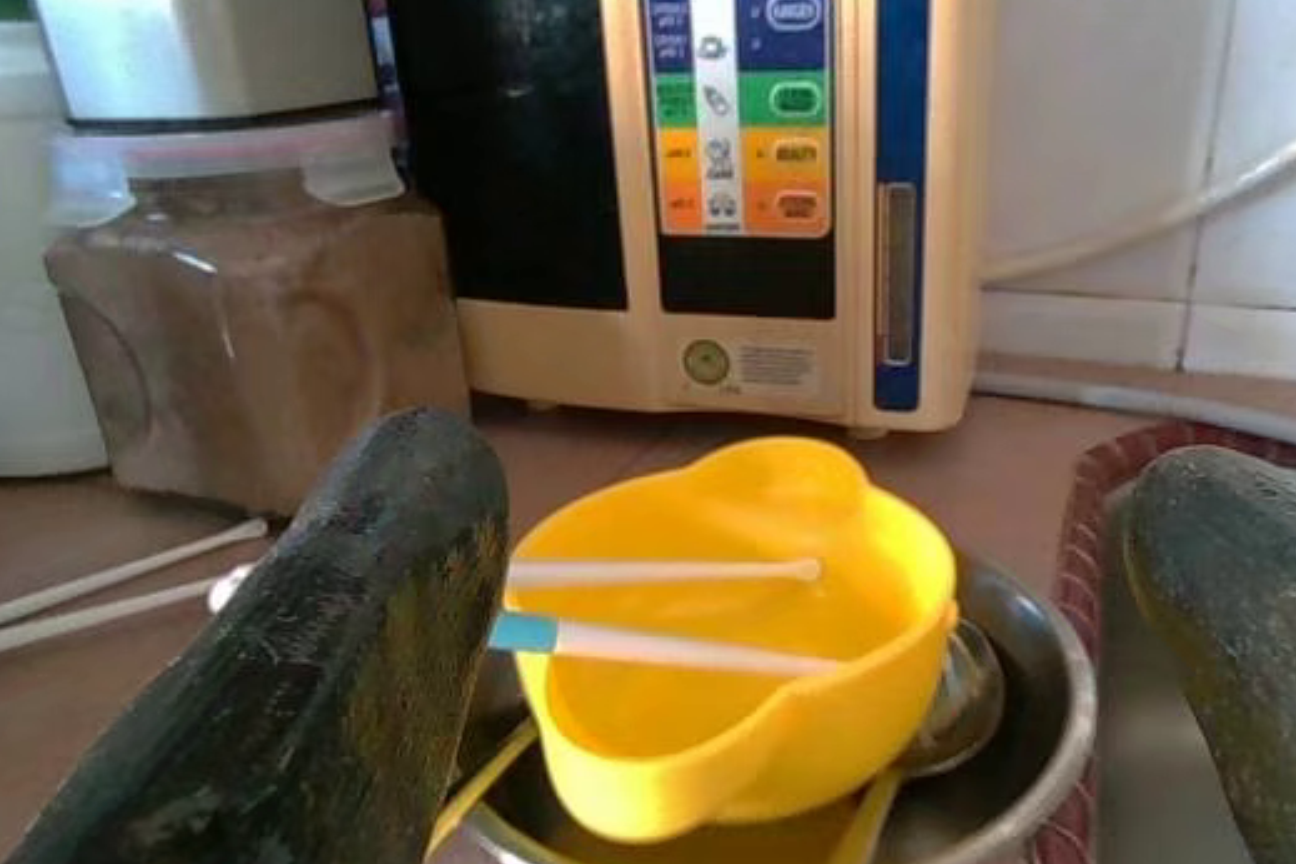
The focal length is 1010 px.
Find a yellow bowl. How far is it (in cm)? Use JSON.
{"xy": [765, 762], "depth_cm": 19.7}
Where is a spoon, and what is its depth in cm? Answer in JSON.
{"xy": [975, 685], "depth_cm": 25.6}
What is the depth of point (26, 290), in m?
0.393
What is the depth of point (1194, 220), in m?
0.495
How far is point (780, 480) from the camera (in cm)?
30.5
